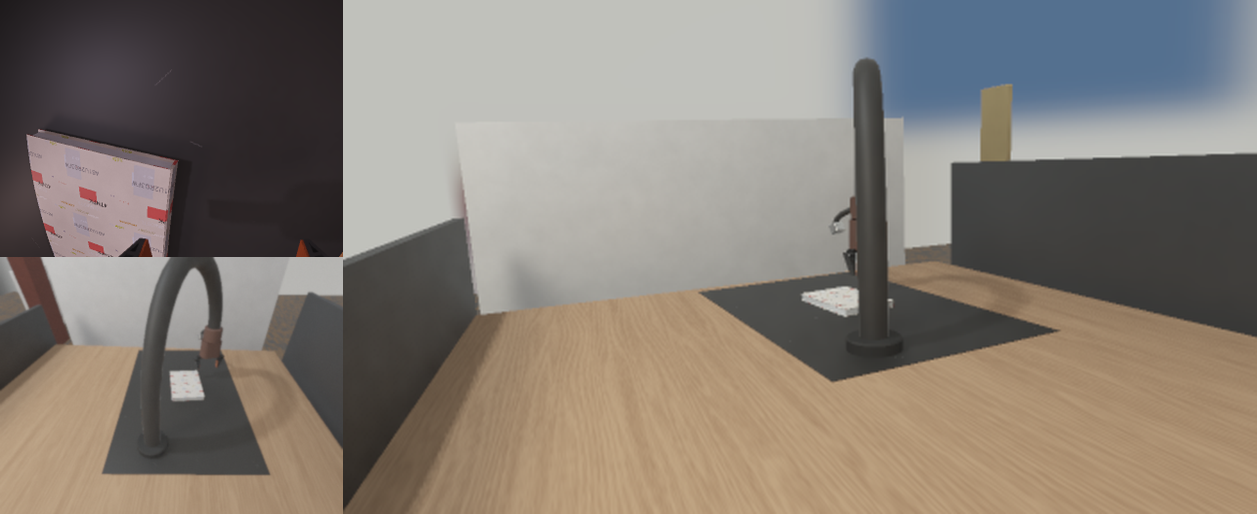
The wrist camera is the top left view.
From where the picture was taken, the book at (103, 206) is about 14.9 centimeters away.
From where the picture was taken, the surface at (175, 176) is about 14.1 centimeters away.
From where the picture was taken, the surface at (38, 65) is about 15.2 centimeters away.
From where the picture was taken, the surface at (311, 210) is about 12.4 centimeters away.
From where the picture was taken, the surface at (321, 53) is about 10.2 centimeters away.
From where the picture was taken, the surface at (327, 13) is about 9.5 centimeters away.
